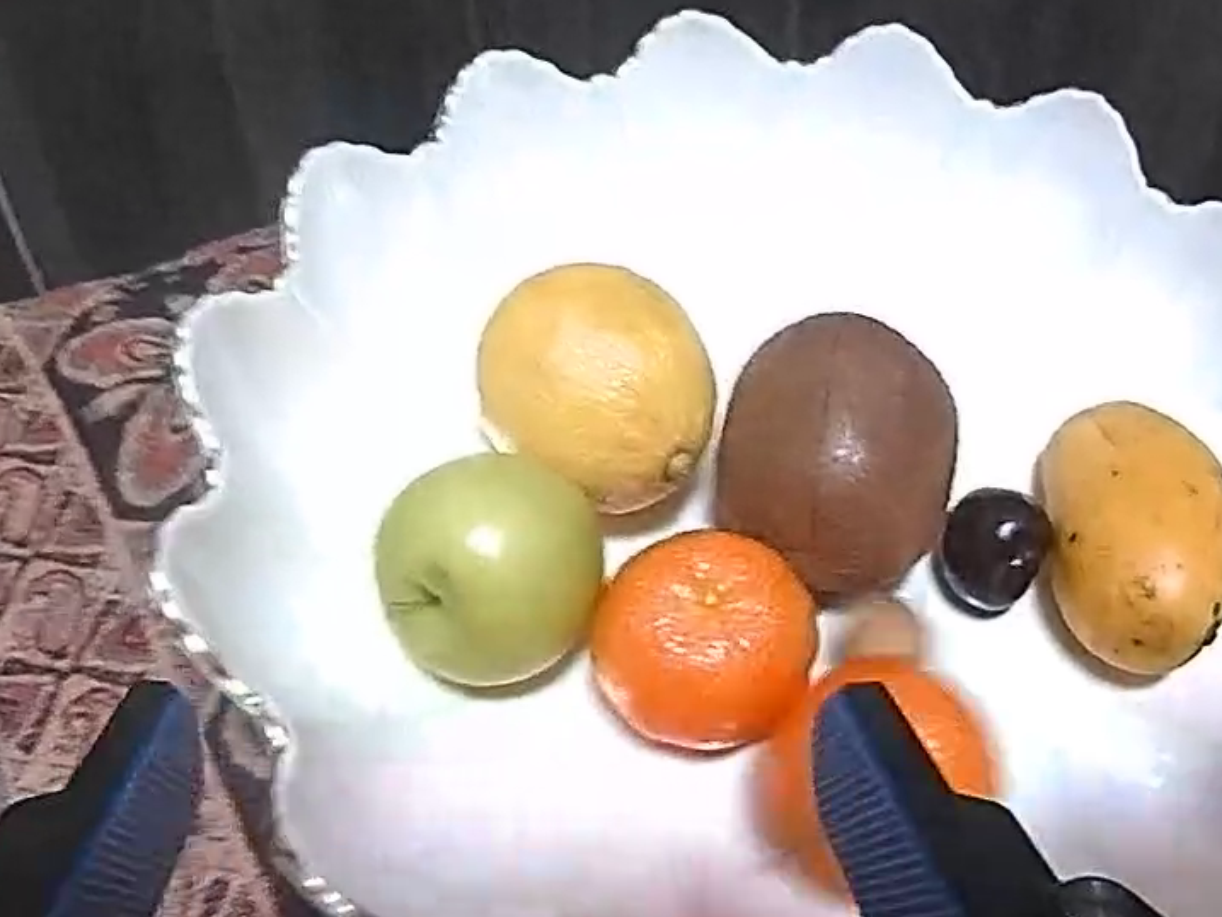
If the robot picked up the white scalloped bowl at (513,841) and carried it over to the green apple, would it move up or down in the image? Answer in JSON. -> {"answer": "up"}
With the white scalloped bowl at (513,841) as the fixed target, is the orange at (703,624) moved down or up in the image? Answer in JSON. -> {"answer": "down"}
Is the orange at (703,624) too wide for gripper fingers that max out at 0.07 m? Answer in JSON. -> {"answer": false}
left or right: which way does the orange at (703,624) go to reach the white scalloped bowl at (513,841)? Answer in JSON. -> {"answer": "left"}
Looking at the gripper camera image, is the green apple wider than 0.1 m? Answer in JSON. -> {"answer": false}
